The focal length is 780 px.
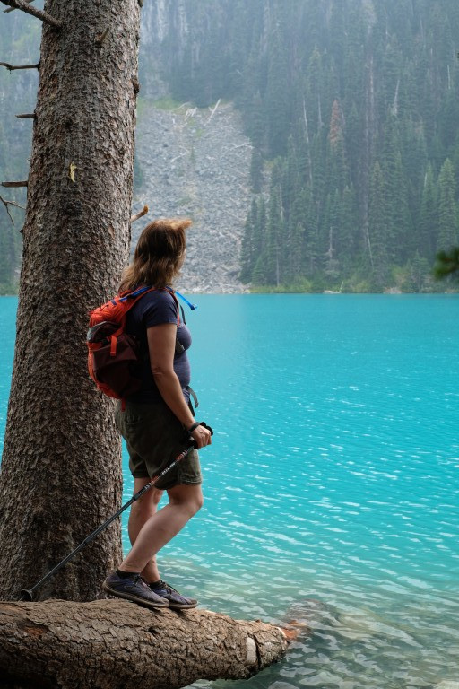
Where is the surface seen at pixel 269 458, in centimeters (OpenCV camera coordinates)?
(77, 221, 1512)

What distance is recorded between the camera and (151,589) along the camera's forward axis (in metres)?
4.26

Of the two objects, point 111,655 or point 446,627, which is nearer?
point 111,655

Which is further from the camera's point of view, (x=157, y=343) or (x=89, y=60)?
(x=89, y=60)

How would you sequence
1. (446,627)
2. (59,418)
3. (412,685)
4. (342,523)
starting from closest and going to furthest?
(59,418), (412,685), (446,627), (342,523)

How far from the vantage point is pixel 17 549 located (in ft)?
14.7

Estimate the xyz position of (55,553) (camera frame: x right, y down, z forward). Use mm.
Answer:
(-995, 1189, 4465)

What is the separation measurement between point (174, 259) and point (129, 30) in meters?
1.74

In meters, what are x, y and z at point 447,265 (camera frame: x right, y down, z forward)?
(0.65, -0.24, 2.32)

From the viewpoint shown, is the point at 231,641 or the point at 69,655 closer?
the point at 69,655

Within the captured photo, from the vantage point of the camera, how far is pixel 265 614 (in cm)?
693

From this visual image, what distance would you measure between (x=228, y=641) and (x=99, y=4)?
152 inches

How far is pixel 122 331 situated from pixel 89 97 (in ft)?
5.04

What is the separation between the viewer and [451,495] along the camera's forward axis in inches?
478

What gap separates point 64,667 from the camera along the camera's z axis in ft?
12.1

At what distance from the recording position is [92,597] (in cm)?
460

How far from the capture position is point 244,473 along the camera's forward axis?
1398 cm

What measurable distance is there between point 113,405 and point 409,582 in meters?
4.84

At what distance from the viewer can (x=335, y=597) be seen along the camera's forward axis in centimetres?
754

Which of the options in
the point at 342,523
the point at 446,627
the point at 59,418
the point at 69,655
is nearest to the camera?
the point at 69,655

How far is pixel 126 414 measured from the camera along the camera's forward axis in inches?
159

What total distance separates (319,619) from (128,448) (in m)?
3.27

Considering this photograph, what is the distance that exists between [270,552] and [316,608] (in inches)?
95.1
